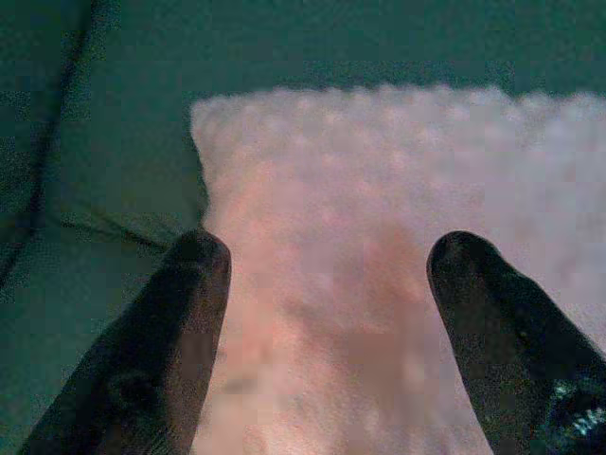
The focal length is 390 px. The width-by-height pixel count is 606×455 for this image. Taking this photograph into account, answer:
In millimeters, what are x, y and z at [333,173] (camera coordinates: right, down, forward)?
(12, -22, 159)

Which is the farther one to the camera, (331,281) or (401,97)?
(401,97)

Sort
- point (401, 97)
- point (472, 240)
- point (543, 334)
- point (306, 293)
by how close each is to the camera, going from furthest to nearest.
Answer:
point (401, 97), point (306, 293), point (472, 240), point (543, 334)

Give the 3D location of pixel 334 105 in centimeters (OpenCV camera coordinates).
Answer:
(1.4, -6.0, 18.8)

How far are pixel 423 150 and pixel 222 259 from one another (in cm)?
10.8

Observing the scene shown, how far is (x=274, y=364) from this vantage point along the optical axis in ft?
0.417

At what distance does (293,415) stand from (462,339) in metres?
0.060

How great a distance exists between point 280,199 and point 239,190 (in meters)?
0.024

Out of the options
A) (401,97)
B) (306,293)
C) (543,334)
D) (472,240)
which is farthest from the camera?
(401,97)

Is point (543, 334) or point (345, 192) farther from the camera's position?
point (345, 192)

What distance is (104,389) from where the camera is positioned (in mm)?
56

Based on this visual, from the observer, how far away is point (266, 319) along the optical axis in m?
0.133

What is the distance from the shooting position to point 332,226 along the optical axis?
147 mm

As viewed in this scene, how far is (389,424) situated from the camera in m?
0.118

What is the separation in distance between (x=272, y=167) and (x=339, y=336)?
0.257 feet

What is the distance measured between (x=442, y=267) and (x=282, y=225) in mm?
70

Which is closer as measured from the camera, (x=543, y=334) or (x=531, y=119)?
(x=543, y=334)

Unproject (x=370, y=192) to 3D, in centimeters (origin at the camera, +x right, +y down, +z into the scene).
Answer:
(2.6, -1.4, 15.3)

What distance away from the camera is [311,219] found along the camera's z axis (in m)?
0.149

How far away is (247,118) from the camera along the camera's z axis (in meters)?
0.199

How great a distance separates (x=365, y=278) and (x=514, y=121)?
10.7 cm

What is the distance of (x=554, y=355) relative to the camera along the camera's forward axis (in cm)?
6.0

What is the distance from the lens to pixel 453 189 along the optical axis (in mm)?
154
